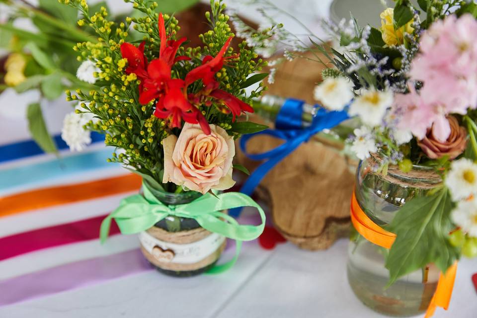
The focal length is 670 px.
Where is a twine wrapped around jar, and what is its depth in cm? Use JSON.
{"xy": [186, 242], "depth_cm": 53.9}
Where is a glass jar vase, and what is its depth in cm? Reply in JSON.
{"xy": [181, 241], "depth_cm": 53.7}
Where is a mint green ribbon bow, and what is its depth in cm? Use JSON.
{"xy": [196, 209], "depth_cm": 51.8}
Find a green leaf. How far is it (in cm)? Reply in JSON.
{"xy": [421, 235], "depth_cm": 44.3}
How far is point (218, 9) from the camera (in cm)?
46.6
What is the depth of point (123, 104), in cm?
47.0
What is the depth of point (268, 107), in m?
0.638
